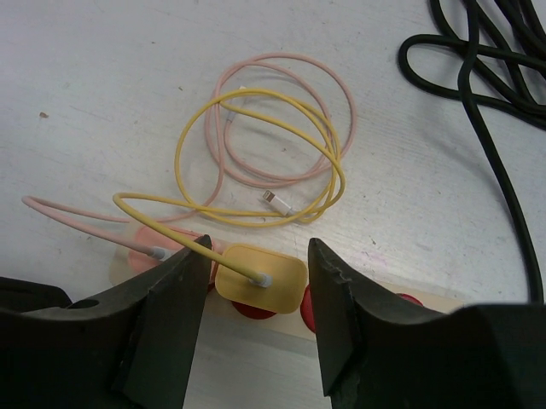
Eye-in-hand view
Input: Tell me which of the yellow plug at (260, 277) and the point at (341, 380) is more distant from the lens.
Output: yellow plug at (260, 277)
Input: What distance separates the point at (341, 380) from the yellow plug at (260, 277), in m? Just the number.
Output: 0.075
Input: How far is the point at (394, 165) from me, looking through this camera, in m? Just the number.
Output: 0.255
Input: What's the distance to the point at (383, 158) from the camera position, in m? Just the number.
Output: 0.256
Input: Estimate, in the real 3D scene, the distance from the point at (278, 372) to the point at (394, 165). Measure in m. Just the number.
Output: 0.172
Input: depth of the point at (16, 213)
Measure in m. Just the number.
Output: 0.240
